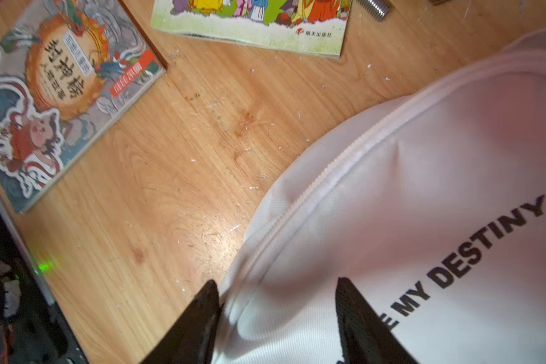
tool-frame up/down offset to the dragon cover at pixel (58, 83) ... 5.9 cm up
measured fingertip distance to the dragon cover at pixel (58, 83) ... 32.3 cm
